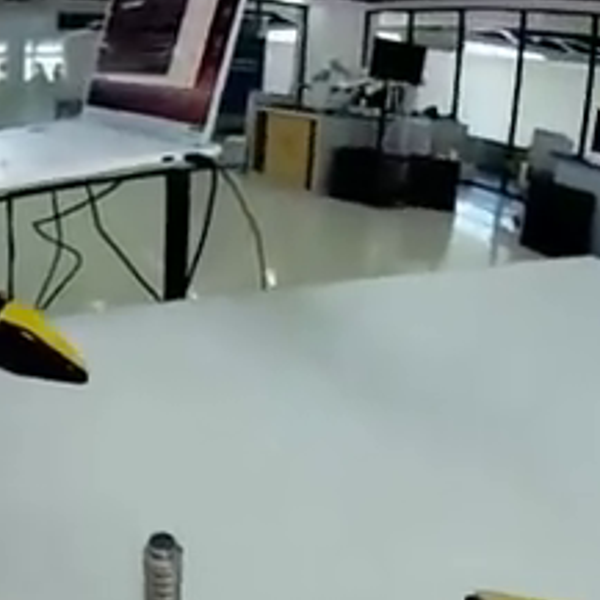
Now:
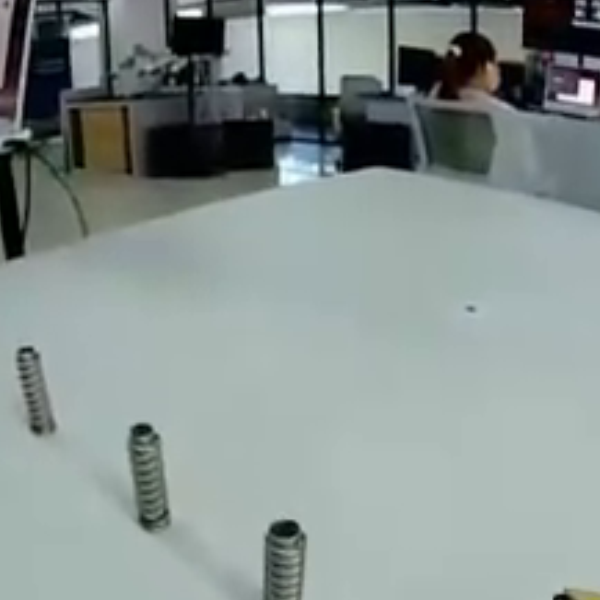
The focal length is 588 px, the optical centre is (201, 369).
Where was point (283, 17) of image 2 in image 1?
[482, 57]
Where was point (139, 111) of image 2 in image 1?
[327, 128]
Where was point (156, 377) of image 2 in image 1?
[334, 554]
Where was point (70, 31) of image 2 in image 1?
[267, 33]
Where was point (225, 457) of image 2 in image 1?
out of view
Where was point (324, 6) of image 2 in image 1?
[524, 53]
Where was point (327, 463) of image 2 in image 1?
out of view
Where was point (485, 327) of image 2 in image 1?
out of view
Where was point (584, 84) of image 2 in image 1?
out of view
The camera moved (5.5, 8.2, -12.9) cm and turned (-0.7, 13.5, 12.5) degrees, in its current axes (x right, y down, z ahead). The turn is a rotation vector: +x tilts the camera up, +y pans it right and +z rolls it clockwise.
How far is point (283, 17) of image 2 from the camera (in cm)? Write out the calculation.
In image 1: (482, 57)
Lens distortion: too large to triangulate
Estimated depth ≈ 522.8 cm
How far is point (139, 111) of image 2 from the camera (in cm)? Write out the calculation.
In image 1: (327, 128)
Lens distortion: too large to triangulate
Estimated depth ≈ 461.0 cm
